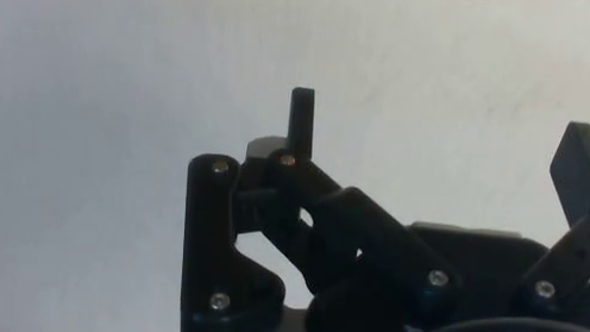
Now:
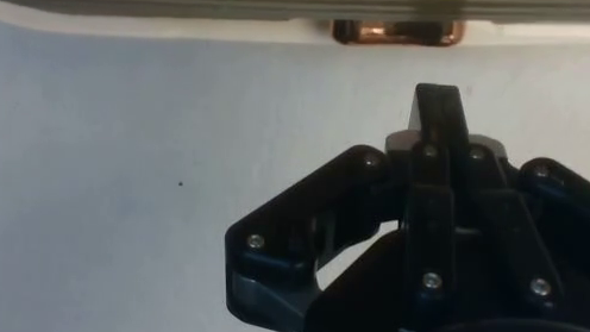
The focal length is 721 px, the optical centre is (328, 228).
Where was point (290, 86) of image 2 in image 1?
out of view
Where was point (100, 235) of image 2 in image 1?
[107, 38]
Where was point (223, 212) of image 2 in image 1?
[226, 14]
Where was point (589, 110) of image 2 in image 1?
out of view
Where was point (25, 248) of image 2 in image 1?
[36, 52]
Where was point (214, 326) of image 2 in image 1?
[224, 135]
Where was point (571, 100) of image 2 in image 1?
out of view
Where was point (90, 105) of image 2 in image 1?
out of view
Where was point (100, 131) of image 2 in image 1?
out of view
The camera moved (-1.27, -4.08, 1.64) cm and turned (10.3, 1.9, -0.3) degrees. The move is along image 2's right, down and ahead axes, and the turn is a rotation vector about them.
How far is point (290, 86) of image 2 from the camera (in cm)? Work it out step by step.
Same point in image 1: out of view, so can't triangulate
Depth ≈ 40.9 cm
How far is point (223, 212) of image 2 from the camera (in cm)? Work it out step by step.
Same point in image 1: (226, 14)
Lens distortion: small
With the camera's turn undone = (226, 14) rotated by (-10.3, -1.9, 0.3) degrees = (206, 148)
Disparity in y = 148 - 212 = -64 px
Pixels from centre = 148 - 228 = -80 px
Depth = (focal length × move down - pixels from centre × move ahead) / disparity = (721 × (-4.08) - (-80) × 1.64) / (-64) = (-2941.68 - (-131.2)) / (-64) = -2810.48 / (-64) = 43.9 cm
